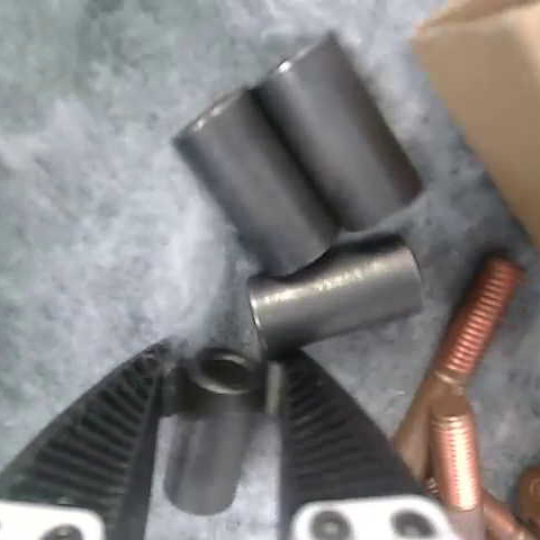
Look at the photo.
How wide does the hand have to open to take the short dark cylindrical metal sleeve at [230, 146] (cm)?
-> 1.7 centimeters.
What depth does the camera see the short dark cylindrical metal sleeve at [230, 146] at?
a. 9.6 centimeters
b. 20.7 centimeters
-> a
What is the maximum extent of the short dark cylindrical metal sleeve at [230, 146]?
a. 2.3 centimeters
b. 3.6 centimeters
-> b
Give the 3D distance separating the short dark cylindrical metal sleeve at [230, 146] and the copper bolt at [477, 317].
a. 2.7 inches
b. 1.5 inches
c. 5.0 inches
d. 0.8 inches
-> a
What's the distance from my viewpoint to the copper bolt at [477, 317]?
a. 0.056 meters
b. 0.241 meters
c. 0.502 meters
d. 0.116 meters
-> d
